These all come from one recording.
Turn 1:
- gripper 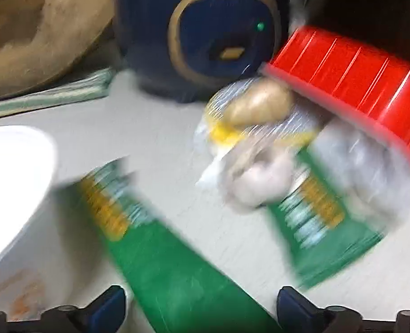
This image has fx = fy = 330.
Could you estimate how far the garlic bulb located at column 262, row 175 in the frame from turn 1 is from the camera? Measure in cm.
The garlic bulb located at column 262, row 175 in the frame from turn 1 sits about 21.0 centimeters away.
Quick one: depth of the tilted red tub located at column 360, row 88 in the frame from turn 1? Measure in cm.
21.6 centimeters from the camera.
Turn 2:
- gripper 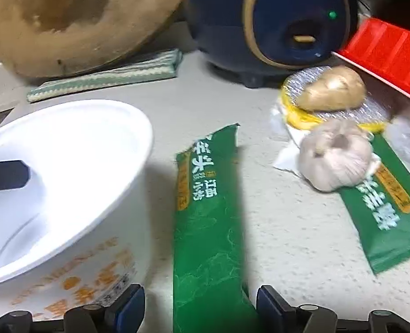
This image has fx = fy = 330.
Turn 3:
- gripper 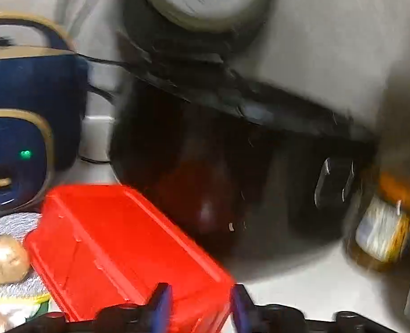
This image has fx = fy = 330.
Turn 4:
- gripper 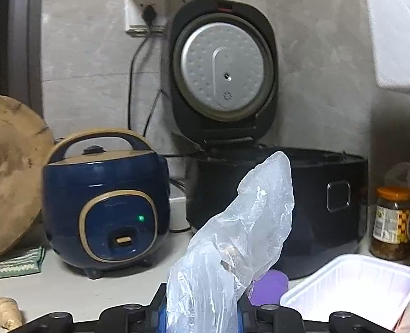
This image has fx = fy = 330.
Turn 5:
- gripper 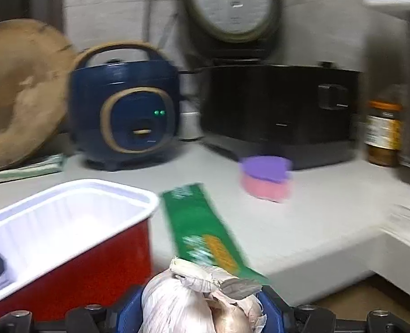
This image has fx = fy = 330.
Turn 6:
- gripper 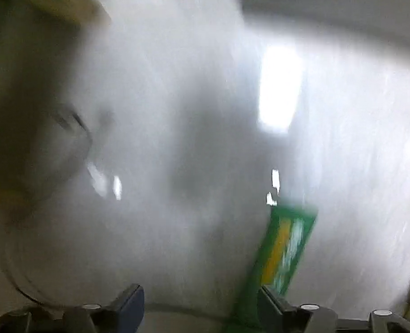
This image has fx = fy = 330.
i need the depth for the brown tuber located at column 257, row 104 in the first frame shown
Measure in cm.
The brown tuber located at column 257, row 104 in the first frame shown sits about 25.9 centimeters away.
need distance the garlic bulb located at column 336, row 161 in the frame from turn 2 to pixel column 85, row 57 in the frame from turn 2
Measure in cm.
About 41.1 centimeters apart.
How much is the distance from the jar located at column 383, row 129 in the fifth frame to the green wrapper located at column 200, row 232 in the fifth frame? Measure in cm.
They're about 40.7 centimeters apart.
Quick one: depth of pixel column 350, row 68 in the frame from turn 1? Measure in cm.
That's 22.8 centimeters.
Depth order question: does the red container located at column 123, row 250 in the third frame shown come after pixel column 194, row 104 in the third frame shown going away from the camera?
no
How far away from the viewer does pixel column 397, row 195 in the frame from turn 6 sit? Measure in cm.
Pixel column 397, row 195 in the frame from turn 6 sits about 29.1 centimeters away.
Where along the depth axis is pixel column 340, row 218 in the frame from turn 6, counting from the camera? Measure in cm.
Roughly 29.7 centimeters.
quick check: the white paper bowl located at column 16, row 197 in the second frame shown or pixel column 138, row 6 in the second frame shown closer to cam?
Should be the white paper bowl located at column 16, row 197 in the second frame shown.
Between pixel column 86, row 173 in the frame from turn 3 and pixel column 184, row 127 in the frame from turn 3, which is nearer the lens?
Pixel column 184, row 127 in the frame from turn 3.
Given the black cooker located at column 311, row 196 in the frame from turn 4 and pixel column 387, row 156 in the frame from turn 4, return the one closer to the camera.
Looks like the black cooker located at column 311, row 196 in the frame from turn 4.
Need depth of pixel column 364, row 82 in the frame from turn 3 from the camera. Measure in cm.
44.4 centimeters or so.
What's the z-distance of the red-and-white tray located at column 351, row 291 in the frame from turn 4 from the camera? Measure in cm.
Looks like 39.2 centimeters.
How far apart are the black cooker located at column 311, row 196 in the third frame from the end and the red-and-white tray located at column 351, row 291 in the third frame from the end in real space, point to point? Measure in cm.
I get 13.9 centimeters.
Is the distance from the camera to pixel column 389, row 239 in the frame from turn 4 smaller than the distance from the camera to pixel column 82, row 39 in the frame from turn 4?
yes
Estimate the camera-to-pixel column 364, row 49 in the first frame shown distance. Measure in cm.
Maybe 22.5 centimeters.
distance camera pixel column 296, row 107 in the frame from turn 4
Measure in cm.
Depth: 77.2 centimeters.
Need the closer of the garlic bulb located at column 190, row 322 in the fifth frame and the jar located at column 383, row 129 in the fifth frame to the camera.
The garlic bulb is nearer.
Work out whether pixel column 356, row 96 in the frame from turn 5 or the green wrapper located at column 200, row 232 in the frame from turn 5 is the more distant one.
Pixel column 356, row 96 in the frame from turn 5, I'd say.
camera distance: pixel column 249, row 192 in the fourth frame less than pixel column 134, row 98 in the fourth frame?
yes
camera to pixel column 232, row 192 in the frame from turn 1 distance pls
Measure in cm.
That's 22.3 centimeters.
